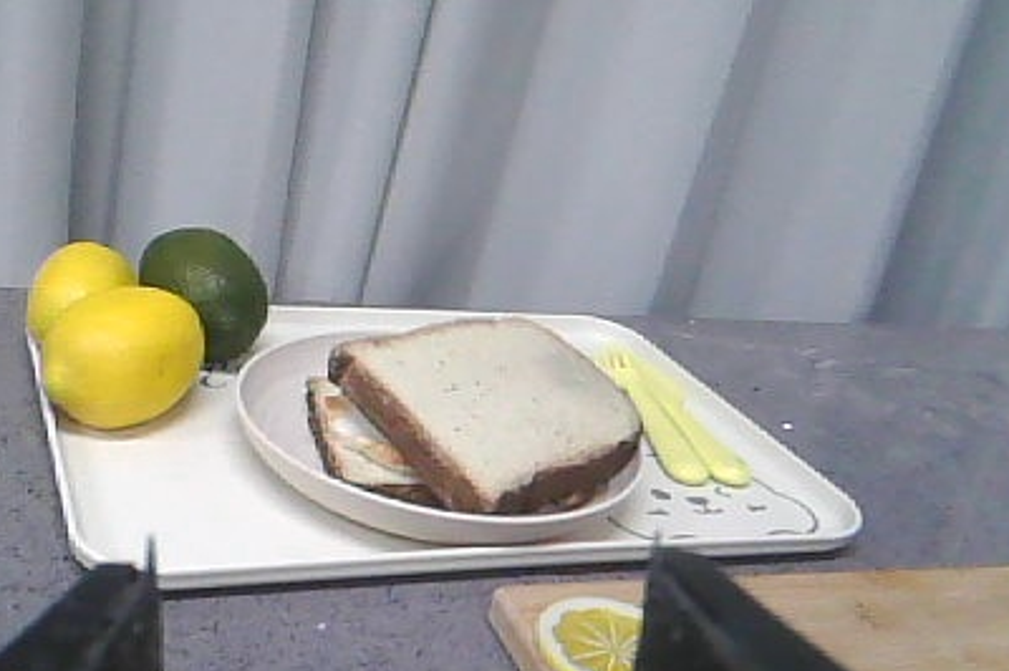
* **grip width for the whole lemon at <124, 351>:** 76 millimeters.
